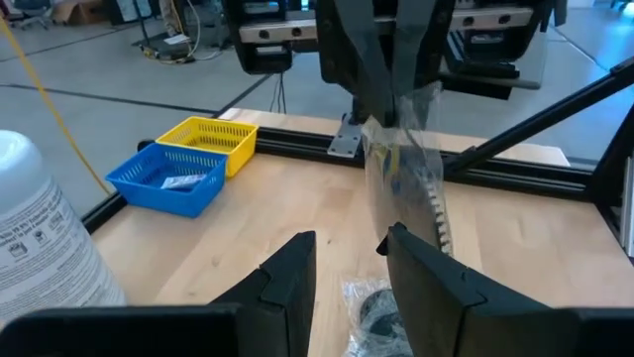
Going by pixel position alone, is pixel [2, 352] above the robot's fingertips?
No

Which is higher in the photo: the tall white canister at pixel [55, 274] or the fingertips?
The fingertips

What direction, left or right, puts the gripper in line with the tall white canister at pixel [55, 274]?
Left

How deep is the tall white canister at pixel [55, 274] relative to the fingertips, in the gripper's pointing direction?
Approx. 12.7cm

